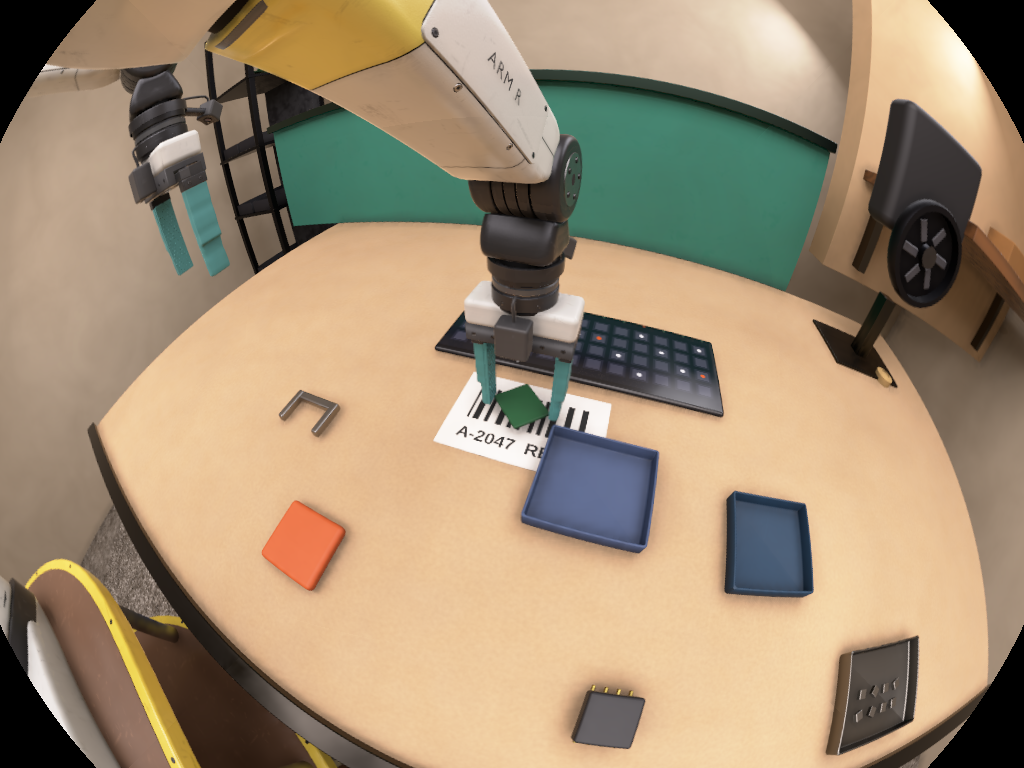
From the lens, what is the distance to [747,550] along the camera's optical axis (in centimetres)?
28.5

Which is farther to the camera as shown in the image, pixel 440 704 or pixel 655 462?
pixel 655 462

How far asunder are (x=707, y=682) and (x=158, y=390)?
1.032 m

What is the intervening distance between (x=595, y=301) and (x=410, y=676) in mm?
648

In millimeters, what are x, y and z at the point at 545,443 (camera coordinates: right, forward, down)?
(40, 402, 71)

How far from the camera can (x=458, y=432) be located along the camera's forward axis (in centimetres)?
41.3

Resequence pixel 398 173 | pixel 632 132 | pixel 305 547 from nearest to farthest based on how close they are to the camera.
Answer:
1. pixel 305 547
2. pixel 632 132
3. pixel 398 173

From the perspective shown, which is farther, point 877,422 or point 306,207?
point 306,207

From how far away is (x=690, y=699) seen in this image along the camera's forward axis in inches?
7.29

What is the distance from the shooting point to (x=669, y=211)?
0.750m

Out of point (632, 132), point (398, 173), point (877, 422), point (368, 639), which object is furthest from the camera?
point (398, 173)

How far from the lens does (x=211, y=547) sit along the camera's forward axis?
10.67 inches

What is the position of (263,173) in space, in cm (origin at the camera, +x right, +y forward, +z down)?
(-107.4, 99.7, -91.0)

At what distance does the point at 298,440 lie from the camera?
0.398m

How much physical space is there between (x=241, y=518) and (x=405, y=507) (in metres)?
0.226

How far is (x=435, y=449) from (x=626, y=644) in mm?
300

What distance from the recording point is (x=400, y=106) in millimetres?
100

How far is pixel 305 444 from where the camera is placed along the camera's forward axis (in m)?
0.394

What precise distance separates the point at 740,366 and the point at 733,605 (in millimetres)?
407

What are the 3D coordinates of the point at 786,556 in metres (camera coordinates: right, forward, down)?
(0.320, 0.270, 0.201)

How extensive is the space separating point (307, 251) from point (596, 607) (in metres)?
1.162

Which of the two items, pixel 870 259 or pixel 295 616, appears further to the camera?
pixel 870 259

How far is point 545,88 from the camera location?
624 millimetres
